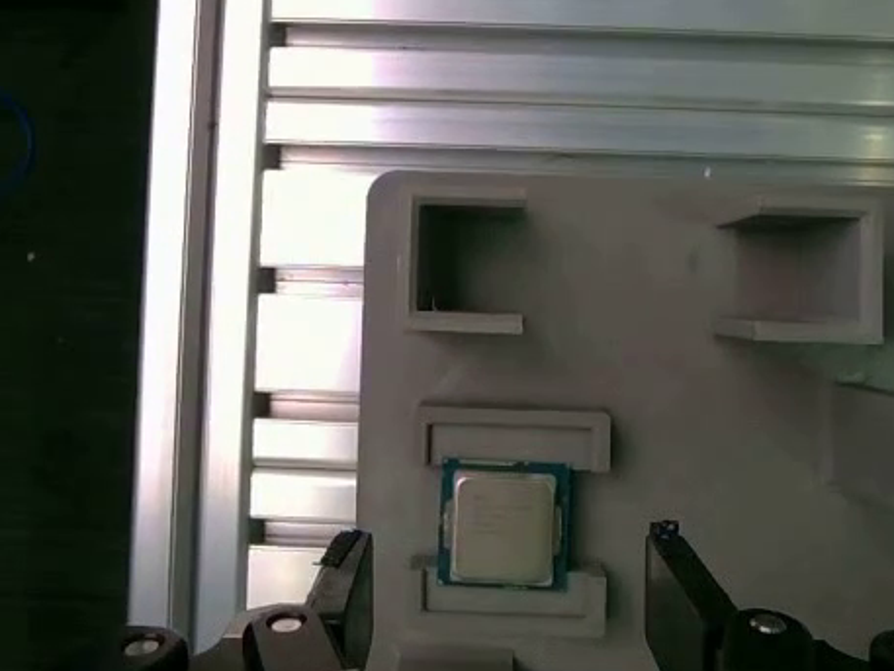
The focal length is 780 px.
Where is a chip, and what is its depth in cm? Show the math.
Pixel: (501, 511)
Endpoints: (440, 522), (567, 526)
Size in the image = sqrt((567 - 440)^2 + (526 - 522)^2) = 127 px
Actual size ≈ 3.7 cm
Depth = focal length * actual size / size in the image = 780 * 3.7 / 127 = 22.7 cm
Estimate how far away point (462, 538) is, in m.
0.22
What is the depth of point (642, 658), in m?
0.23
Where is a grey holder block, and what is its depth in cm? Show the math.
Pixel: (490, 433)
Endpoints: (420, 433), (610, 442)
Size in the image = sqrt((610 - 420)^2 + (442 - 433)^2) = 190 px
Actual size ≈ 5.6 cm
Depth = focal length * actual size / size in the image = 780 * 5.6 / 190 = 23.0 cm
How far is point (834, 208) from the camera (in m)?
0.20
